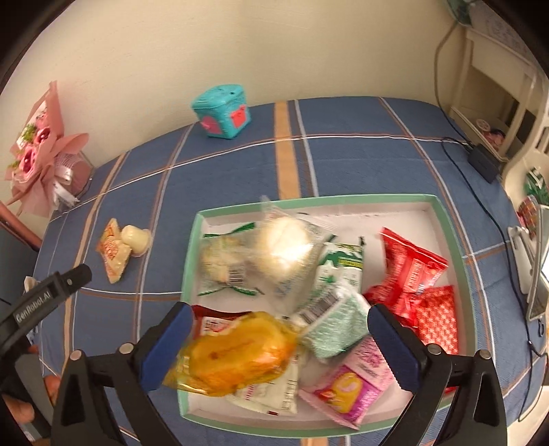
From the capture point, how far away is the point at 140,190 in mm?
322

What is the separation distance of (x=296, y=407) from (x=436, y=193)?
1.030 ft

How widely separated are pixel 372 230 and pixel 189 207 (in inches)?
9.61

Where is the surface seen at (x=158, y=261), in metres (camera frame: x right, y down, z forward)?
(-0.161, 0.026, 0.251)

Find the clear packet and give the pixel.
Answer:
(287, 247)

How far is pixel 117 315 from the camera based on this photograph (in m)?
0.22

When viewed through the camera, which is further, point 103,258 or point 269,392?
point 103,258

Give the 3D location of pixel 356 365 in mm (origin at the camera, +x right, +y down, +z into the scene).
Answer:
(61, 96, 136)

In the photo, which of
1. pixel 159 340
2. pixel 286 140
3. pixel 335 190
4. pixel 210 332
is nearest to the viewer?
pixel 159 340

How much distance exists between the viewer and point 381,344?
8.1 cm

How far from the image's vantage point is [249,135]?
335 millimetres

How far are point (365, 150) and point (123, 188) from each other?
460 millimetres

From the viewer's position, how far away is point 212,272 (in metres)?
0.21

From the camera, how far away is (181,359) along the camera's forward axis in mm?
123

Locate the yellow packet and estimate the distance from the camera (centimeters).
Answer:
(233, 353), 12.4 centimeters

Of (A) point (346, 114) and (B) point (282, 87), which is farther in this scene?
(B) point (282, 87)

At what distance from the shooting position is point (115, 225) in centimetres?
27.1

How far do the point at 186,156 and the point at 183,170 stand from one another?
0.04 meters

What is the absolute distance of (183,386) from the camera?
11.6cm
